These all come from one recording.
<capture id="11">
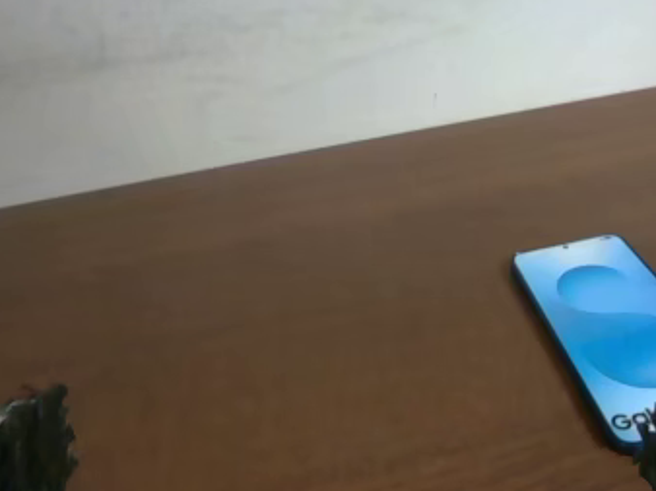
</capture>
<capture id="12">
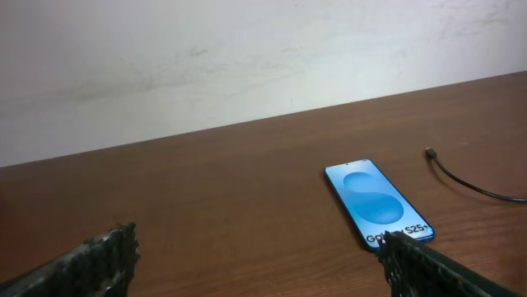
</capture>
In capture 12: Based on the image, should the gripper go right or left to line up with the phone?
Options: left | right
right

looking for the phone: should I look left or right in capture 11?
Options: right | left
right

